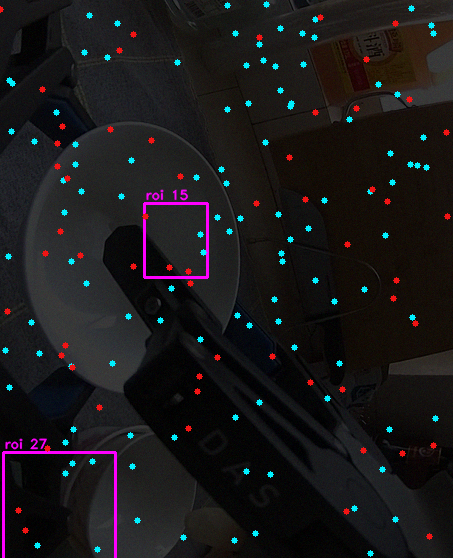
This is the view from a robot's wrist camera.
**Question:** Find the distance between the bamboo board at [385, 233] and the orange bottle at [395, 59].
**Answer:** 0.212 meters.

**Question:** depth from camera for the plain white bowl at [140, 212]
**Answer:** 0.173 meters.

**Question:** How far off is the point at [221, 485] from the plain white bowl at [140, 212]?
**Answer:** 0.132 meters.

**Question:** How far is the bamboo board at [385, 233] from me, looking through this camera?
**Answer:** 0.428 meters.

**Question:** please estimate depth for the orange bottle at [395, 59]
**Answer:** 0.363 meters.

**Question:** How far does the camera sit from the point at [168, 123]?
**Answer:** 0.338 meters.

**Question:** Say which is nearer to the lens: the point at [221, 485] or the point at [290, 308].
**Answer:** The point at [221, 485].

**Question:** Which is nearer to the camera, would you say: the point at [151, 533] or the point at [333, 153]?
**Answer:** The point at [151, 533].

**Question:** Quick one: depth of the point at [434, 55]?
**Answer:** 0.349 meters.

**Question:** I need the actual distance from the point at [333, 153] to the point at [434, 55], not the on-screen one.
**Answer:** 0.192 meters.

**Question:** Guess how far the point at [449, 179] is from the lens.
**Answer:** 0.380 meters.

